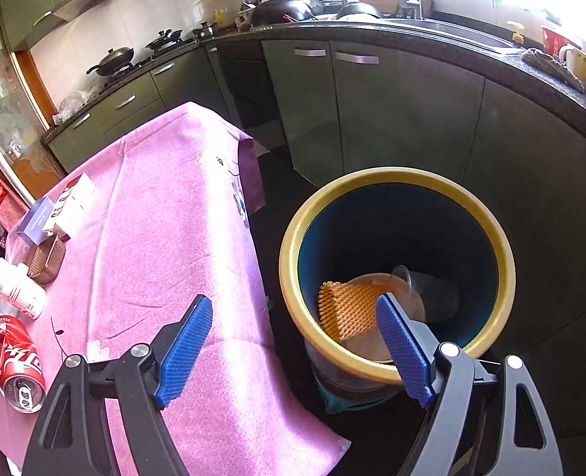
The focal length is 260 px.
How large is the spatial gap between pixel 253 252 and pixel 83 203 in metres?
0.293

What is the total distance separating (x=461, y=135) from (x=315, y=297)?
39.6 centimetres

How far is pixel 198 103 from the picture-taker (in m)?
1.524

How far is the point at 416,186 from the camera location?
0.274 meters

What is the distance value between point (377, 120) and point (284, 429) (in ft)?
2.047

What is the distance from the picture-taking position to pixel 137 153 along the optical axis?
0.355m

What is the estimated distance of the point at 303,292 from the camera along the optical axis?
0.767 feet

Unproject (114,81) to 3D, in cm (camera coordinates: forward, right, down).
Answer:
(119.4, -123.9, -108.3)

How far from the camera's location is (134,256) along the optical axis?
0.697ft

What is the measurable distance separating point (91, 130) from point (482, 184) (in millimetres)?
1991

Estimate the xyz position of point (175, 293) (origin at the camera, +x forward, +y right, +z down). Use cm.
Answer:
(17.9, -9.1, 4.3)

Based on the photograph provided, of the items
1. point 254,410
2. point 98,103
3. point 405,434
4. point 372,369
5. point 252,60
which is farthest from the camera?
point 98,103

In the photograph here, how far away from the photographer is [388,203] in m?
0.298

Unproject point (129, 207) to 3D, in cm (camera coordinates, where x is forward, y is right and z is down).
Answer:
(26.5, -20.0, -3.7)

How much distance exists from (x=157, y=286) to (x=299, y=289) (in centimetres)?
12.0

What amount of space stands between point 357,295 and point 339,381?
19.1 cm

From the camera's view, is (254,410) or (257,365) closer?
(254,410)

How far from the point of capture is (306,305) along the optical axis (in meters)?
0.223

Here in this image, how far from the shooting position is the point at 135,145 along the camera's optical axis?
1.204 feet

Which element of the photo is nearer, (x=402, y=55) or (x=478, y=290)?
(x=478, y=290)

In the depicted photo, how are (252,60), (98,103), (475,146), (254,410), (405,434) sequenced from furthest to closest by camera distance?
(98,103) > (252,60) > (405,434) > (475,146) > (254,410)

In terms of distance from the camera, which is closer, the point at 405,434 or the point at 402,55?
the point at 402,55

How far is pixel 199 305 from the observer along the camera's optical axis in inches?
4.05
